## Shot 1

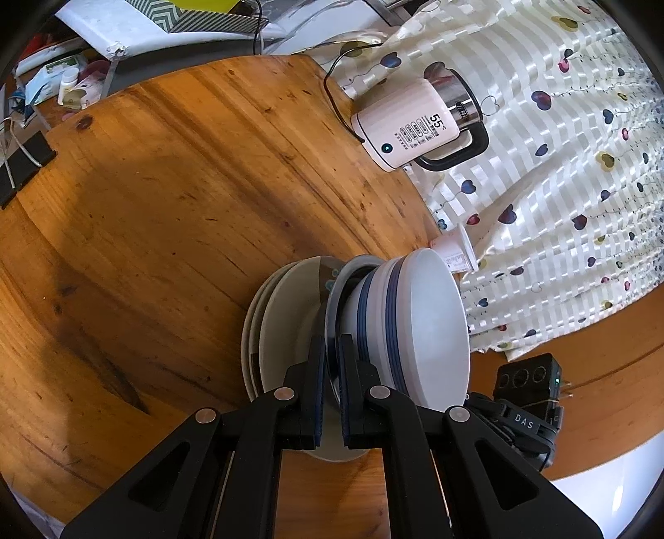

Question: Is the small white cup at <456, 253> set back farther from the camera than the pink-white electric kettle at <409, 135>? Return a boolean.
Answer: True

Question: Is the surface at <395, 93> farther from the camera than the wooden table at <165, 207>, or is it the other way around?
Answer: surface at <395, 93>

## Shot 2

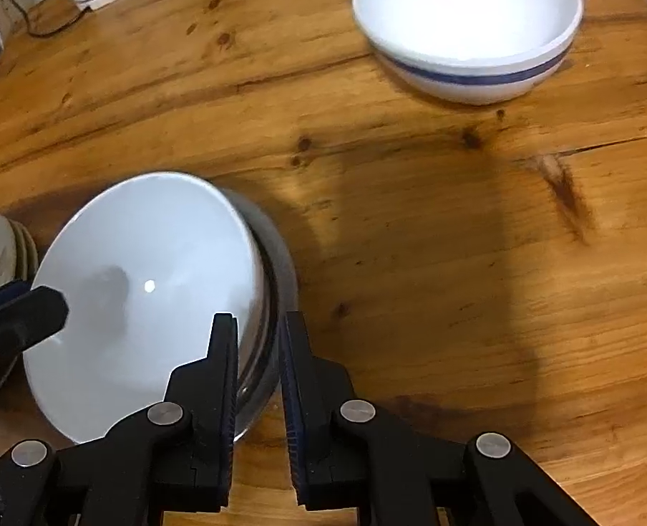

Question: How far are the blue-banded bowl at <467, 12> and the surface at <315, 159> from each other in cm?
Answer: 12.0

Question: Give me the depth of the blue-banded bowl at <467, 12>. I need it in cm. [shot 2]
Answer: 20.4

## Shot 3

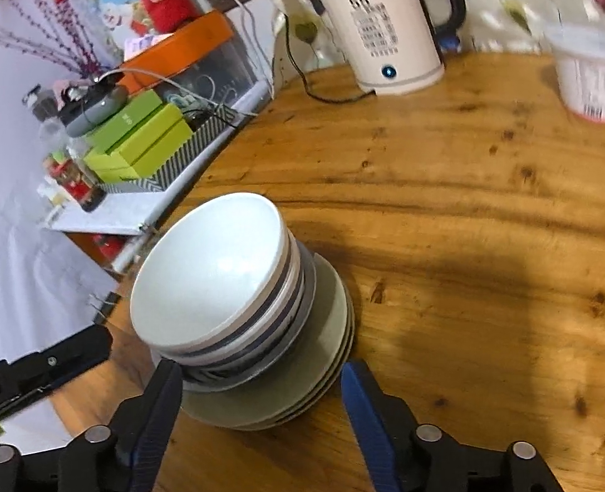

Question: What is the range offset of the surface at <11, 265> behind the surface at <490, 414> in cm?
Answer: 66.5

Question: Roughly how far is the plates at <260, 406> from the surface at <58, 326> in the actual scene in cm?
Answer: 117.5

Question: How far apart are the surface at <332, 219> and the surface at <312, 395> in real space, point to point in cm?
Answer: 17.9

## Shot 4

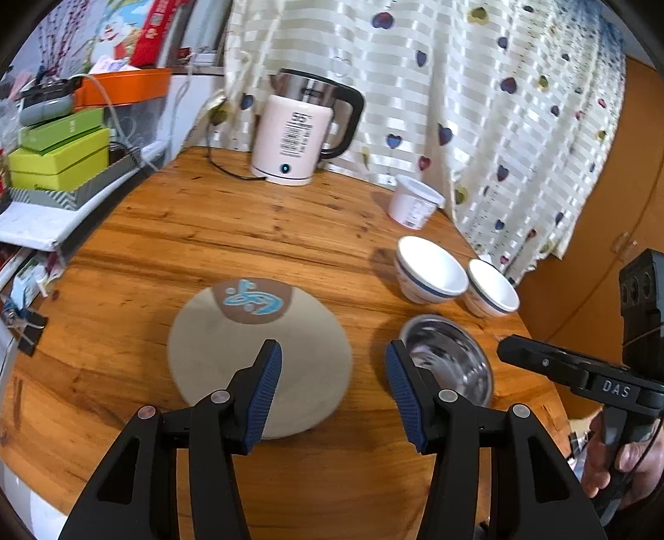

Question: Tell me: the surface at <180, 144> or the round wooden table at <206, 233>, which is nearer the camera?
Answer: round wooden table at <206, 233>

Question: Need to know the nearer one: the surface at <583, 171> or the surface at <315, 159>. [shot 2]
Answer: surface at <583, 171>

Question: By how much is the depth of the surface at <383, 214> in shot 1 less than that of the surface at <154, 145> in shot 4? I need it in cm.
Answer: 12.7

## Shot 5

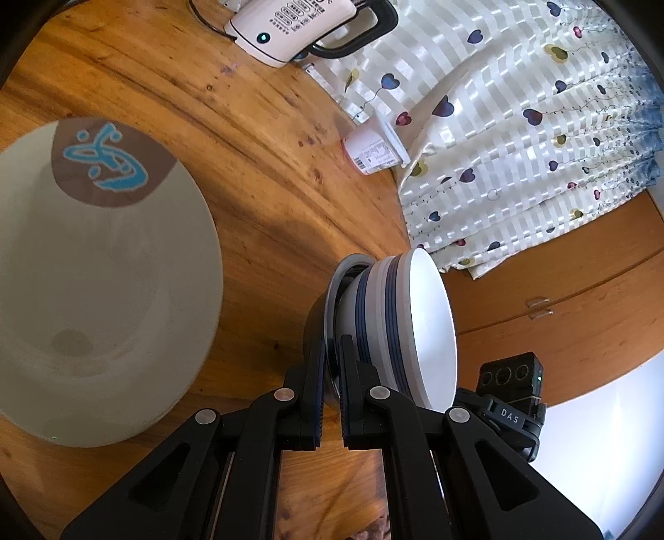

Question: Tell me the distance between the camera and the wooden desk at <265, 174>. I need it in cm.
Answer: 22.6

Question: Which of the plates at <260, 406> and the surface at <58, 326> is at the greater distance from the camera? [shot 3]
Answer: surface at <58, 326>

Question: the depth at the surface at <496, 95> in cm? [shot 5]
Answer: 40.1

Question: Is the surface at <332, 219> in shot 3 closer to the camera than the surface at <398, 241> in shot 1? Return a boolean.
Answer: True

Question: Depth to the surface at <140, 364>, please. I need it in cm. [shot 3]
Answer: 30.2

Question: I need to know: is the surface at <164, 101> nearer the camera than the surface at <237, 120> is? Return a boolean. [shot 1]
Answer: True

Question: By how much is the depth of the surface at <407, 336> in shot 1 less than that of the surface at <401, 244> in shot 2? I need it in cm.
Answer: 9.0

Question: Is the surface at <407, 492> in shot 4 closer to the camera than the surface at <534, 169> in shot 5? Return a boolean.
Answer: True

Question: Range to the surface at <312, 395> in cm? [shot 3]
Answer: 19.2

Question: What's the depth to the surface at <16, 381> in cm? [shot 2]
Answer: 22.5

